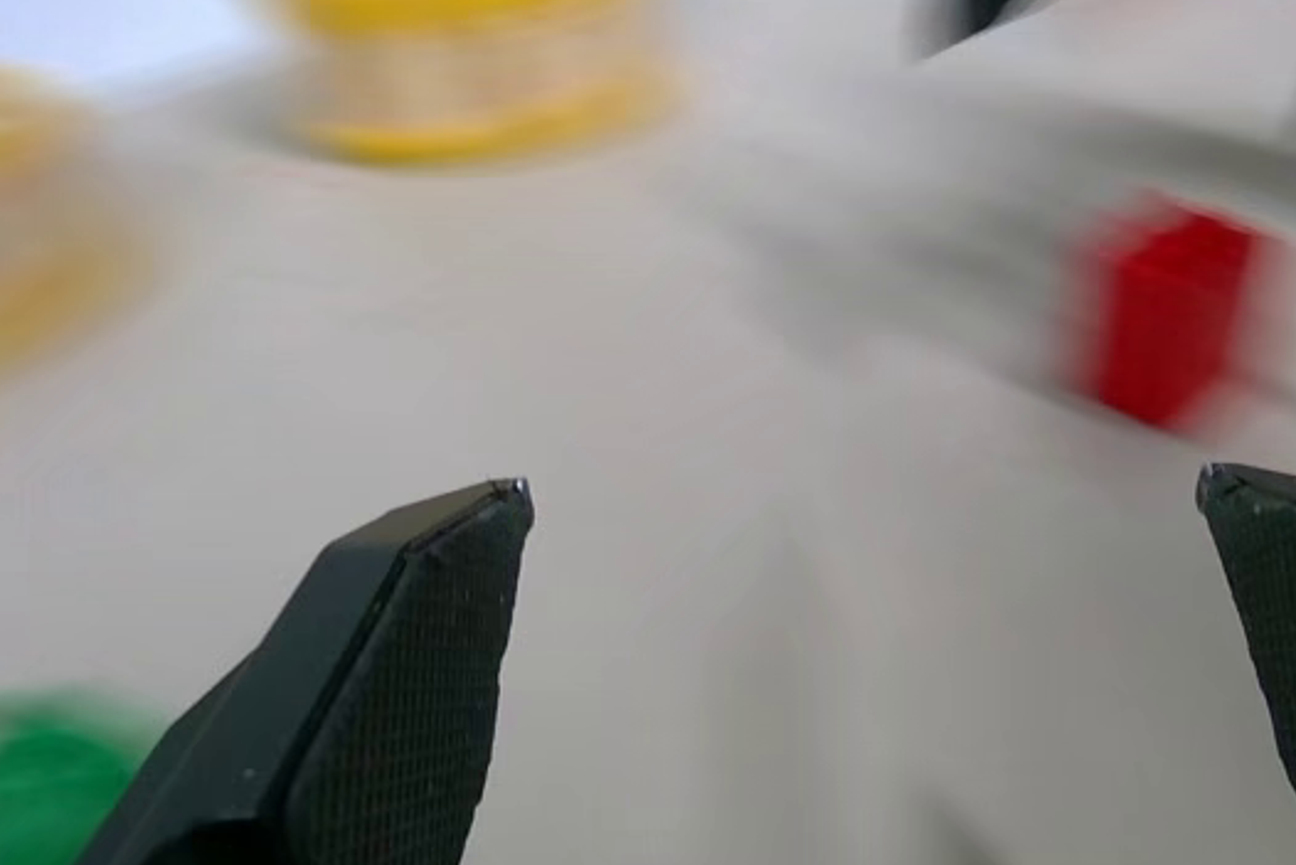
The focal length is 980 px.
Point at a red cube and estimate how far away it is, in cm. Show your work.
Location: (1169, 311)
Opposite edges: (1132, 418), (1202, 210)
Size in pixels = √((1202 − 1132)² + (418 − 210)²) = 219 px
Physical size ≈ 4.9 cm
Distance = focal length × physical size / size in pixels = 980 × 4.9 / 219 = 21.9 cm
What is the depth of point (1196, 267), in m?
0.21
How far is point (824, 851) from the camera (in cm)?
14.9
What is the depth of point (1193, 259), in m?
0.21
